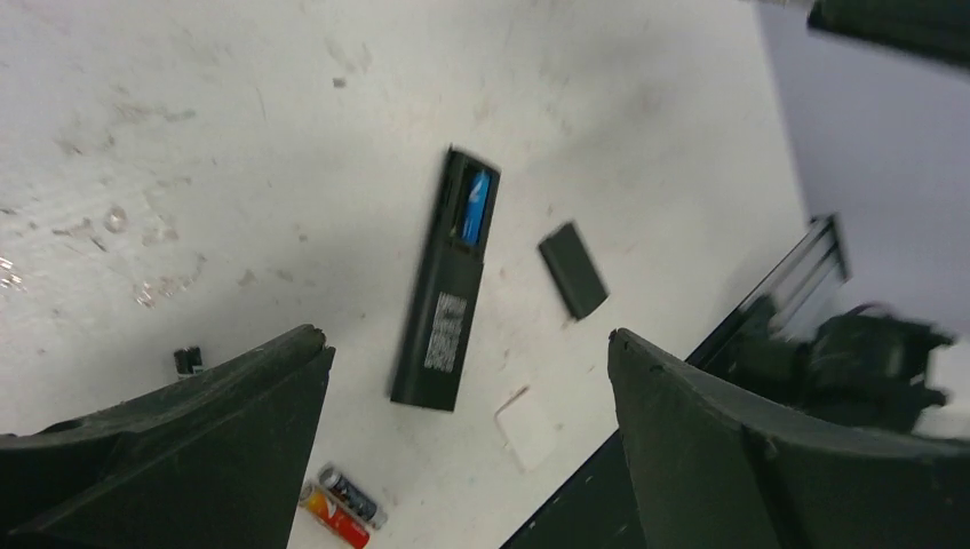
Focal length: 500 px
### To center the gripper on the black remote at (450, 300), go left or right? Return JSON.
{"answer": "left"}

### What is the depth gap between the gripper fingertips and the black remote at (450, 300), along the approach direction only, in mm? Return JSON.
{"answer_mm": 86}

### How far would my fingertips travel in a straight line to get to the blue battery at (475, 206), in mm? Return JSON.
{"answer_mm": 159}

